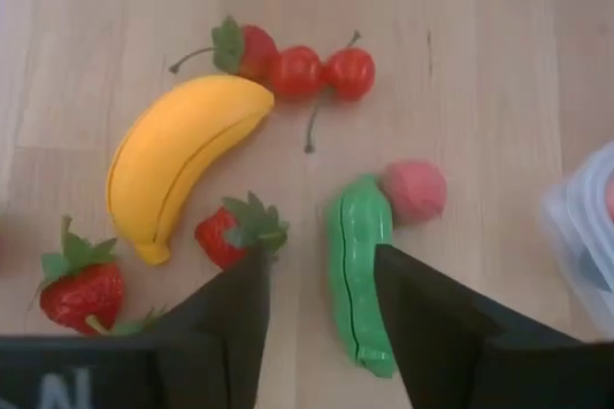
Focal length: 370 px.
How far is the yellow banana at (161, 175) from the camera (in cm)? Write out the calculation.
Actual size: about 8.6 cm
Edges: (120, 236), (231, 75)
Apparent size = sqrt((231 - 120)^2 + (236 - 75)^2) = 196 px
Depth = focal length * actual size / apparent size = 370 * 8.6 / 196 = 16.2 cm
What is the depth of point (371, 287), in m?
0.162
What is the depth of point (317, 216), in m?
0.191
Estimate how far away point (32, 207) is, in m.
0.177
